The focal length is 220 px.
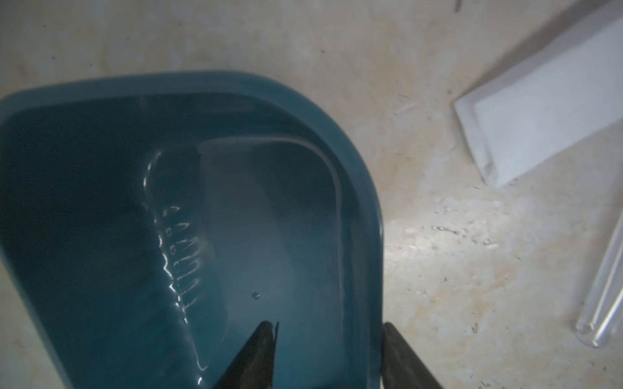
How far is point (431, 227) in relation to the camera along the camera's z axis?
0.128 meters

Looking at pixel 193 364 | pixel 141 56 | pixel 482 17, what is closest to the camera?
pixel 482 17

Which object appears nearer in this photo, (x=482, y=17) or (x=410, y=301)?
(x=482, y=17)

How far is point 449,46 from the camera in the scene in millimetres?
102

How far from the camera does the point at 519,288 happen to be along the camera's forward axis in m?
0.132

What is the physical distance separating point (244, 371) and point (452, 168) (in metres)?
0.126

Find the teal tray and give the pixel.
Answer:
(364,188)

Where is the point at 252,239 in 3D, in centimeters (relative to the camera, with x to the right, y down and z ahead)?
(-4.2, 2.0, 14.0)

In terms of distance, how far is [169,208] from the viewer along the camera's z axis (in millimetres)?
139

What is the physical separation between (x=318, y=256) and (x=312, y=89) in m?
0.091

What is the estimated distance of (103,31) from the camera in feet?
0.387

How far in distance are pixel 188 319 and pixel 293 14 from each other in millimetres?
194

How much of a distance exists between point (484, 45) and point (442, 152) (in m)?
0.047

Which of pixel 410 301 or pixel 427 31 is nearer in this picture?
pixel 427 31

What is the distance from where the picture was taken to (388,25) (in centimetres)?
10.3

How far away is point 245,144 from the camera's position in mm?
122

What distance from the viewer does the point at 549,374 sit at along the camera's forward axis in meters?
0.147

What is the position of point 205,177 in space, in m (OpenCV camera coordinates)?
(-0.068, -0.016, 0.130)
